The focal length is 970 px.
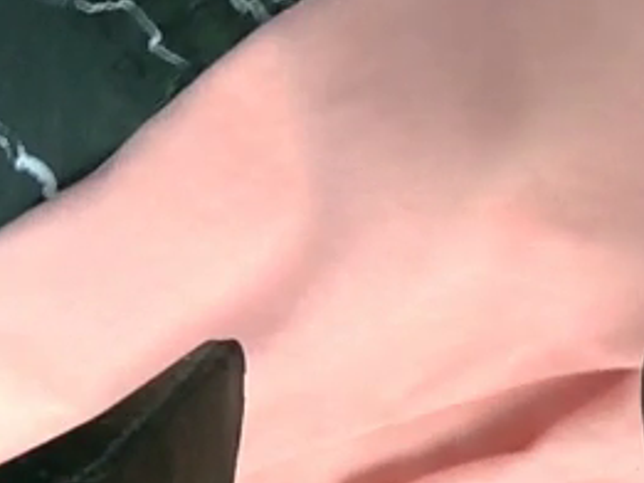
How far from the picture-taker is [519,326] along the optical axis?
0.674 ft

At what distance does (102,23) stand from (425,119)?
0.076m

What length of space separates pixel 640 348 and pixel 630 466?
38 mm

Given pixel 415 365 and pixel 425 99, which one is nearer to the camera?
pixel 425 99

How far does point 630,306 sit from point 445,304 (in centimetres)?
4.0

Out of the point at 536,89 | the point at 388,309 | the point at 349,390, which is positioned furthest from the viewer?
the point at 349,390

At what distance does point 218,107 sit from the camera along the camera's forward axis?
0.209 m

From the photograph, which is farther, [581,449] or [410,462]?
[410,462]

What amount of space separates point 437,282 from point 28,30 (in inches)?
4.24

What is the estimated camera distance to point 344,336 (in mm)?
227

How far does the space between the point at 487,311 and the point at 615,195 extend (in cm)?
4.0

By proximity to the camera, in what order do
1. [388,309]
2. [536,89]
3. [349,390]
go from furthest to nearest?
[349,390], [388,309], [536,89]

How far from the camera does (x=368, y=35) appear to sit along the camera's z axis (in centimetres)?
18.8

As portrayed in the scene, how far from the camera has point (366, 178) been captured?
0.200m

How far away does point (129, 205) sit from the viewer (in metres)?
0.234

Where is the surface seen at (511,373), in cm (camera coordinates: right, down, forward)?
(4.3, 3.0, 21.6)

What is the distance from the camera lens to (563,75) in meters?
0.176

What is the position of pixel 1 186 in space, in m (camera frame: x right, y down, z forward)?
(-0.080, -0.014, 0.255)

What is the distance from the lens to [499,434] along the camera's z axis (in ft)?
0.744

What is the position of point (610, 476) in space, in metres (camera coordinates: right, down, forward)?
(0.069, 0.057, 0.225)

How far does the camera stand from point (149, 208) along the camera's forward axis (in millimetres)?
231

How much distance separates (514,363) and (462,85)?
0.218ft

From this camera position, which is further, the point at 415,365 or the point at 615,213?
the point at 415,365
